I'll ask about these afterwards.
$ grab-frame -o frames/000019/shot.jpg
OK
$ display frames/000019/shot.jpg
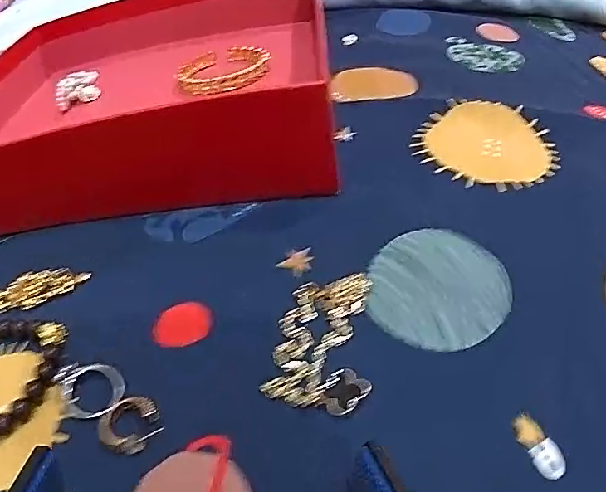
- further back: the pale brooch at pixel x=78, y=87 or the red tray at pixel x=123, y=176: the pale brooch
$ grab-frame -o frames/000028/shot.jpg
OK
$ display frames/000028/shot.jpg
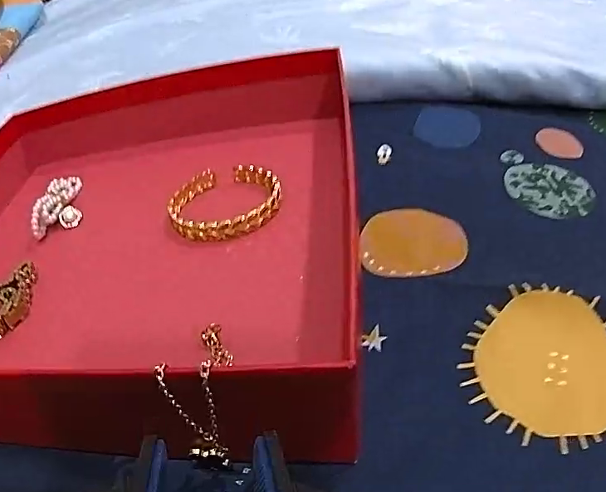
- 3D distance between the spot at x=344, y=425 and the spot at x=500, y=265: 11.2 centimetres
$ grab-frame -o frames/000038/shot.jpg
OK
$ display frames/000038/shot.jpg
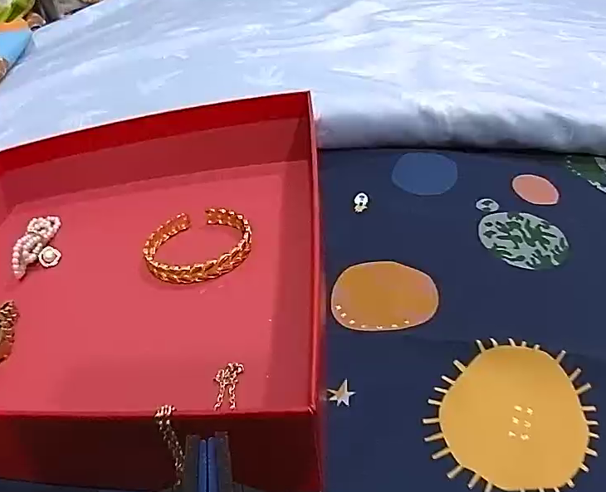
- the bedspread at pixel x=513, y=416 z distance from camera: 17.4 centimetres
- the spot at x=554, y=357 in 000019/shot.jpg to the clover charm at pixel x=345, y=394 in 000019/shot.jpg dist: 6.8 centimetres
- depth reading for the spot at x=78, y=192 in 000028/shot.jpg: 30.9 centimetres
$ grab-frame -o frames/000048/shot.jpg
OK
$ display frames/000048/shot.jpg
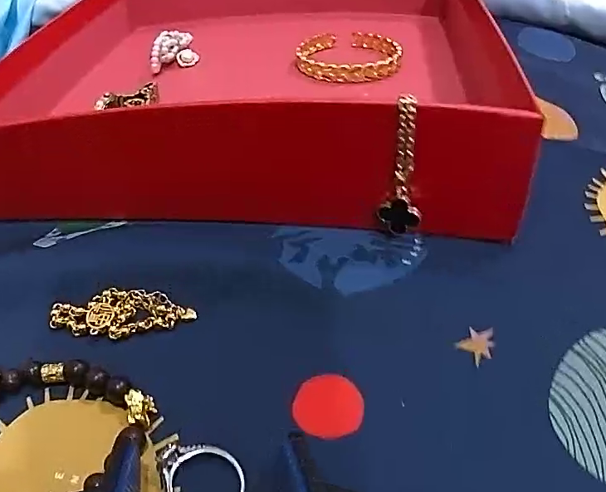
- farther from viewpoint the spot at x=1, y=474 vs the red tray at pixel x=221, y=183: the red tray at pixel x=221, y=183
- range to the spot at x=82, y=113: 15.6 centimetres
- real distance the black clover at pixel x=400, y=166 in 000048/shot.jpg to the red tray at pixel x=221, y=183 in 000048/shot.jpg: 5.9 centimetres
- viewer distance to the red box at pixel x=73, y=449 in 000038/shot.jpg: 14.4 centimetres
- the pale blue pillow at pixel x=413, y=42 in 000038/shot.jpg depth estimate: 44.6 centimetres
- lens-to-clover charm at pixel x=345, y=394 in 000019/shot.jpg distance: 14.5 centimetres
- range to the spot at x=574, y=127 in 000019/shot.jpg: 23.6 centimetres
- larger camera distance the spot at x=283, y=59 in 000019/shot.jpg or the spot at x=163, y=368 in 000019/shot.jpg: the spot at x=283, y=59 in 000019/shot.jpg
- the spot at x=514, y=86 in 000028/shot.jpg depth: 30.9 centimetres
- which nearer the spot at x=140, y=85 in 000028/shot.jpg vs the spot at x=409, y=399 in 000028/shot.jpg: the spot at x=409, y=399 in 000028/shot.jpg
